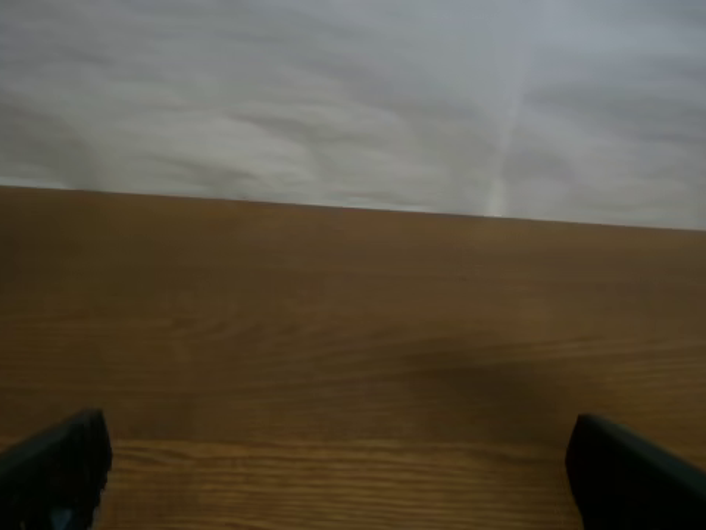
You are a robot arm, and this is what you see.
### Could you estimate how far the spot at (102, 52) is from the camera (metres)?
0.52 m

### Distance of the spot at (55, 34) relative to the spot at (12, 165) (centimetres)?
17 cm

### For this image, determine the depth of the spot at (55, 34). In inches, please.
20 in

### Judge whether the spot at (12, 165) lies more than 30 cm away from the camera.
Yes

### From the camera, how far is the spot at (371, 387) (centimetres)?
36 cm

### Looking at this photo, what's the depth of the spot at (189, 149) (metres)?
0.59 m

